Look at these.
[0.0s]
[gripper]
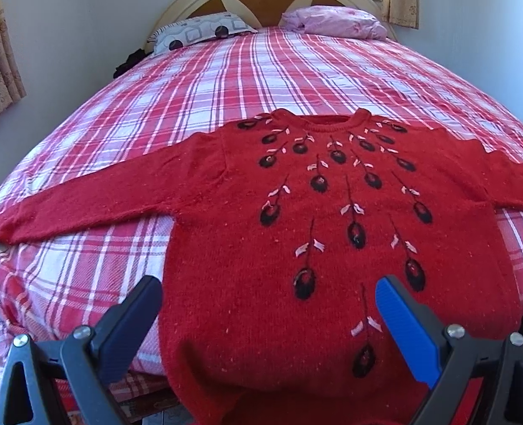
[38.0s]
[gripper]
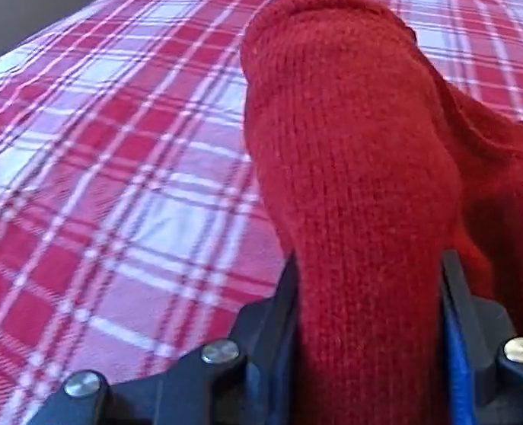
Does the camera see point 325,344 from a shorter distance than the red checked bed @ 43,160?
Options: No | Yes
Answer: Yes
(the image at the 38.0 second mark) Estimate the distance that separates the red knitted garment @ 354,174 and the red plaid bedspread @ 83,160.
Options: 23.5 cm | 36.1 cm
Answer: 23.5 cm
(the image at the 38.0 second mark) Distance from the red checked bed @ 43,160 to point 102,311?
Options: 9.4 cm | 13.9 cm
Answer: 13.9 cm
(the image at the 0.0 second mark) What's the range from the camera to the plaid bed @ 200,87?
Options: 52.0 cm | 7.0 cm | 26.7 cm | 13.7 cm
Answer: 52.0 cm
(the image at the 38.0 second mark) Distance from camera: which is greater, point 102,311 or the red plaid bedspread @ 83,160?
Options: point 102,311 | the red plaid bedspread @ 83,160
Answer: the red plaid bedspread @ 83,160
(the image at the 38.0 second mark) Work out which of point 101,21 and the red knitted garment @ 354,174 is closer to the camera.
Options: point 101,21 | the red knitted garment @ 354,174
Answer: the red knitted garment @ 354,174
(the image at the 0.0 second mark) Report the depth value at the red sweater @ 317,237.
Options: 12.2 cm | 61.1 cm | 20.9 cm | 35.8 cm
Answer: 20.9 cm
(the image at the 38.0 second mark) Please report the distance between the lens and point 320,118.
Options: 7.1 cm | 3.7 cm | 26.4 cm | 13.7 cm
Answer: 13.7 cm
